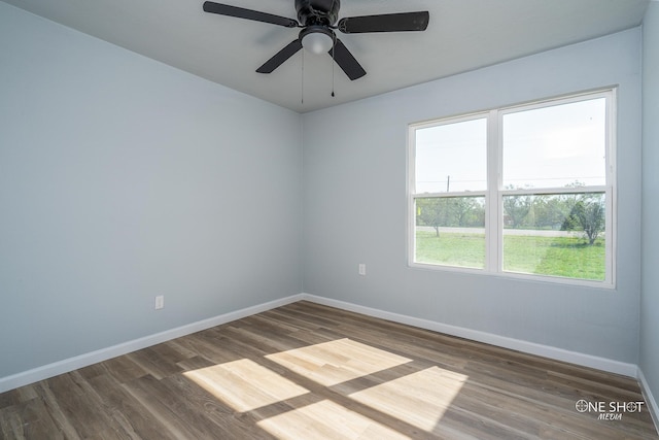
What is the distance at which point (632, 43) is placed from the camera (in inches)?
90.4

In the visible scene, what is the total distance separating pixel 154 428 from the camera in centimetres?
175

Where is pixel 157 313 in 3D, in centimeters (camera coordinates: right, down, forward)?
(-159, 86, 287)

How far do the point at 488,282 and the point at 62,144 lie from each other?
3717 mm

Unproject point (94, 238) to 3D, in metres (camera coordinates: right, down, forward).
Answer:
(-1.87, 0.15, 2.48)

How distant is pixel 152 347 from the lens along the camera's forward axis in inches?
109

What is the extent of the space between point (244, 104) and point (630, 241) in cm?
378

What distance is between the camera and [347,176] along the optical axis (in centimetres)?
391

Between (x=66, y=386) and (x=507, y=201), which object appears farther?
(x=507, y=201)

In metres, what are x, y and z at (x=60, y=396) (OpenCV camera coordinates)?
(-1.77, 1.16, 2.04)

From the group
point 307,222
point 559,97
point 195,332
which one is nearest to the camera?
point 559,97

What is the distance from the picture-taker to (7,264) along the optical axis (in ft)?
6.88

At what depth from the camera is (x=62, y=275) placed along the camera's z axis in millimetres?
2328

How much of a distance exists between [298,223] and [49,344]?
277 centimetres

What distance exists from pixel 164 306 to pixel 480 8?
350 centimetres

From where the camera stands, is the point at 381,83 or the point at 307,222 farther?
the point at 307,222

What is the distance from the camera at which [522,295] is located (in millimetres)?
2738

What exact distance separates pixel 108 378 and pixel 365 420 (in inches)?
73.2

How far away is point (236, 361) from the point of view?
100.0 inches

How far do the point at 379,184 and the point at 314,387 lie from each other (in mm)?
2264

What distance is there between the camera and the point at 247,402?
6.56ft

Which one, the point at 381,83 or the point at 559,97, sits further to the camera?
the point at 381,83

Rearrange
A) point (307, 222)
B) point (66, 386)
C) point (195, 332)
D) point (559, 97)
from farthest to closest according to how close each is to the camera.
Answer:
point (307, 222) → point (195, 332) → point (559, 97) → point (66, 386)
